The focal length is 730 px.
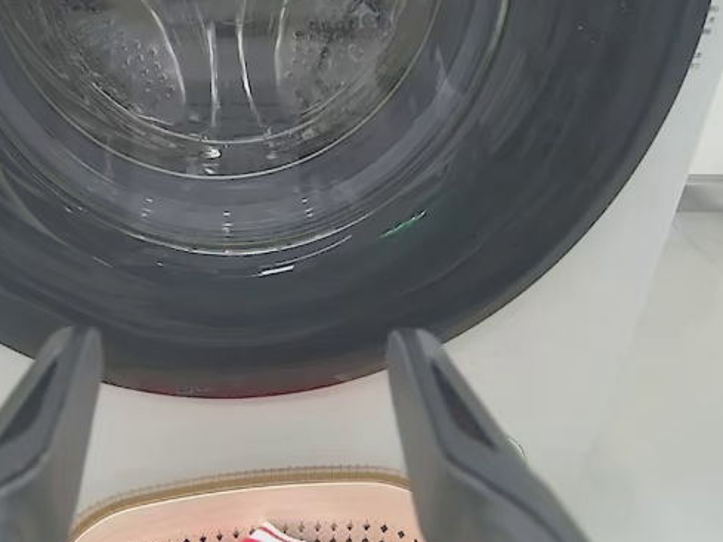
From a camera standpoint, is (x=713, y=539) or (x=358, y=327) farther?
(x=713, y=539)

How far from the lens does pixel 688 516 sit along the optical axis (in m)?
0.706

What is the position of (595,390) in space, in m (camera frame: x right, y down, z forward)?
(0.171, 0.088, 0.567)

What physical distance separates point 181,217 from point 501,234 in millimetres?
190

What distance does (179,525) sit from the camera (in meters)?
0.492

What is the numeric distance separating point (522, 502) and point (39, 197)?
1.231ft

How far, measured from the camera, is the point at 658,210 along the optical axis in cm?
48.0

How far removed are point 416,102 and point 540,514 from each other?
38.3 centimetres

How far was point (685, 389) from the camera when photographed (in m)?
0.857

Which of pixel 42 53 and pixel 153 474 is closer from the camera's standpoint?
pixel 42 53

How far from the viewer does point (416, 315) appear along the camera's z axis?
1.443 ft

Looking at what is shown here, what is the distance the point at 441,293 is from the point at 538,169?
3.50 inches

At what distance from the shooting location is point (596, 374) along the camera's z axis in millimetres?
557

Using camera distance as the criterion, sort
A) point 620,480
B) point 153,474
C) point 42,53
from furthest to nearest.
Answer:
1. point 620,480
2. point 153,474
3. point 42,53

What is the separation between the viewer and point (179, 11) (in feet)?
1.313

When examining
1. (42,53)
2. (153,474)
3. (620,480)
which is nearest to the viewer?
(42,53)

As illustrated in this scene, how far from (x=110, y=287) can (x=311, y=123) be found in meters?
0.158

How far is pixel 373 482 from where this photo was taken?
512 millimetres

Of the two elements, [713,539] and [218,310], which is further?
[713,539]

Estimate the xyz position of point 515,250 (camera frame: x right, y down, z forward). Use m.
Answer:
(0.087, -0.011, 0.426)

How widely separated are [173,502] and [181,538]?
30 millimetres

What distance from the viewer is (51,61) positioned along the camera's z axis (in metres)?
0.391

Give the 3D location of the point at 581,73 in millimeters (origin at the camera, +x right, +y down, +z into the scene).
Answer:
(112, -101, 382)
